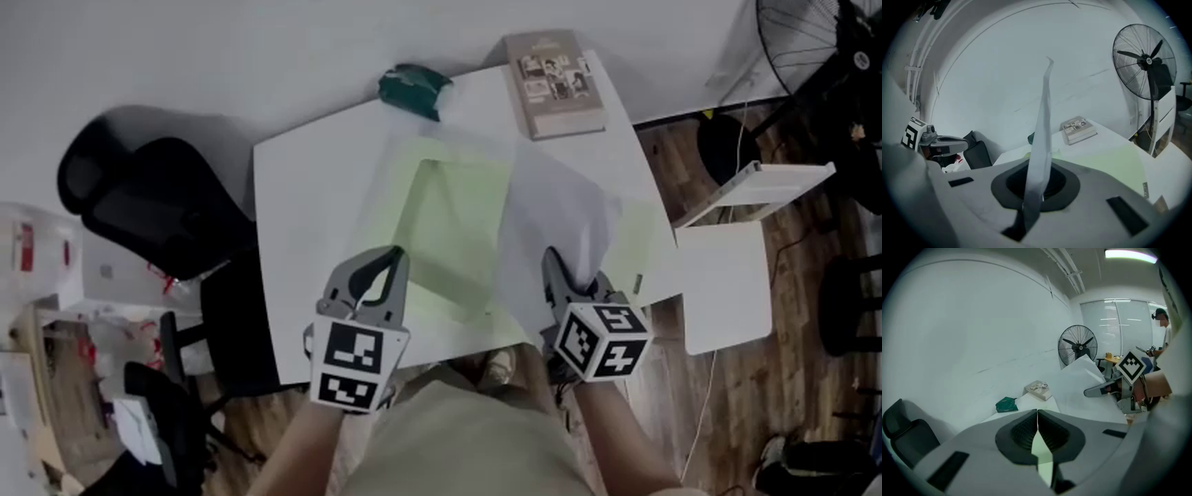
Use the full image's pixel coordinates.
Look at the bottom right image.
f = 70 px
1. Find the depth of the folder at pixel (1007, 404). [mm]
roughly 452 mm
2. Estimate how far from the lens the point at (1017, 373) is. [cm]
roughly 63.5 cm
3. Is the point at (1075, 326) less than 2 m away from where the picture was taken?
yes
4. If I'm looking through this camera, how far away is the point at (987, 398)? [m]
roughly 0.456 m
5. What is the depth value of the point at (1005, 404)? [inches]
roughly 17.8 in
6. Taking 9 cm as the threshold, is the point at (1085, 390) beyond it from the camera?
yes
